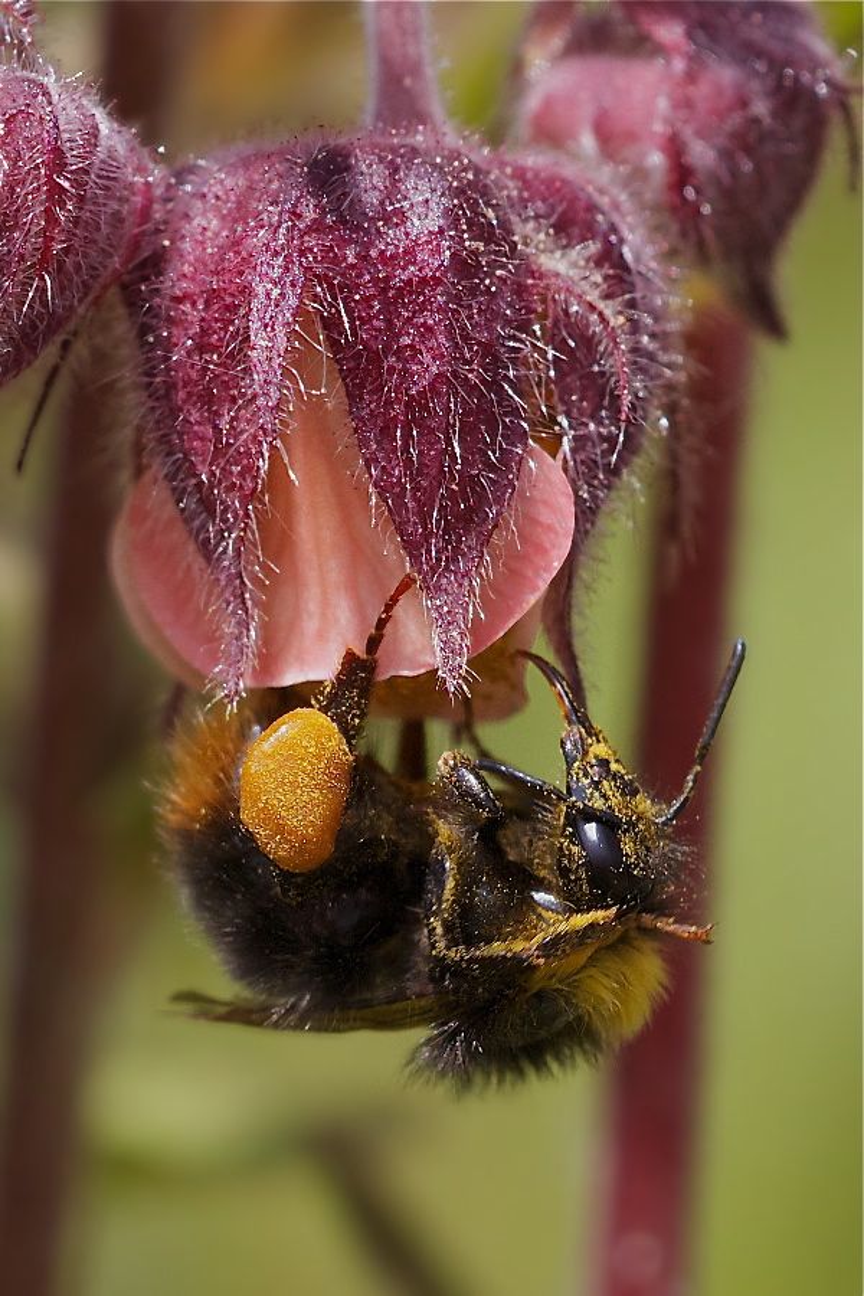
closer one? the drooping flower at column 403, row 343 / the spot at column 26, row 907
Looks like the drooping flower at column 403, row 343.
Tell me the distance from the viewpoint to the bumblebee. Roughly is fine.
Close to 7 cm.
Range to the spot at column 285, row 1008? Roughly is fine.
I'd estimate 7 cm.
Work out how far the spot at column 151, row 579 is from the camera's viewpoint. Roughly is fine.
I'd estimate 7 cm.
What distance separates the spot at column 72, row 850 from the camera? Roughly is fine.
Approximately 9 cm.
